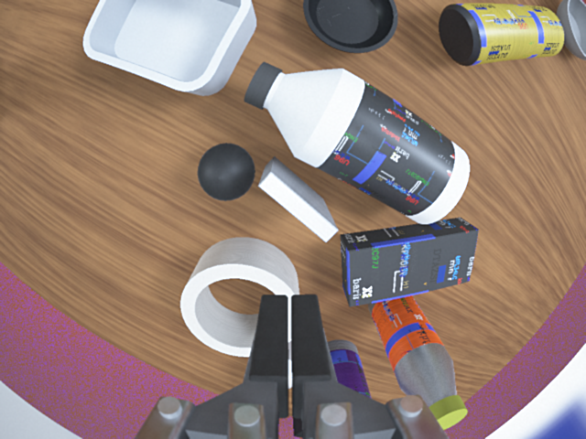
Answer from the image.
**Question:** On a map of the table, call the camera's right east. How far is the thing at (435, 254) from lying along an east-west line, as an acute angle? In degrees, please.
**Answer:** approximately 7°

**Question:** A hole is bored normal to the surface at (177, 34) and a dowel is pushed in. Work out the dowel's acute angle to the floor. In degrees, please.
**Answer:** approximately 90°

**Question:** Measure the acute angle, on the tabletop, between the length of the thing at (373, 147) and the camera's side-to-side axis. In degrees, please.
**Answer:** approximately 27°

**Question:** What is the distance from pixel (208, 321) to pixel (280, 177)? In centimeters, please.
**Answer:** approximately 15.3 centimetres

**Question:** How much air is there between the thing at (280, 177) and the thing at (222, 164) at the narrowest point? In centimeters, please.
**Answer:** approximately 0.6 centimetres

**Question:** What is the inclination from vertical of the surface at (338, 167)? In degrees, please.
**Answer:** approximately 39°

